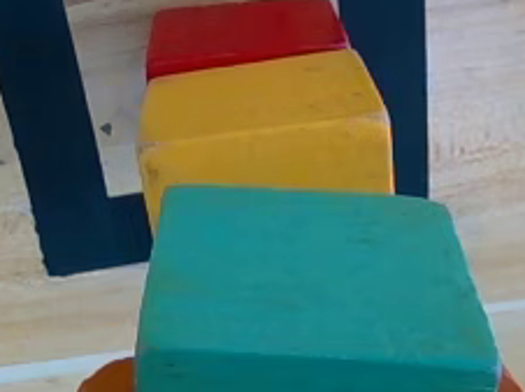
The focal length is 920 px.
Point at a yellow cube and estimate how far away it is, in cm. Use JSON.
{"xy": [293, 119], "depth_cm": 14.4}
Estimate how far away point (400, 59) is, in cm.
21.7
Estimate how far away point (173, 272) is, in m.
0.113
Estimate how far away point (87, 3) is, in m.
0.208
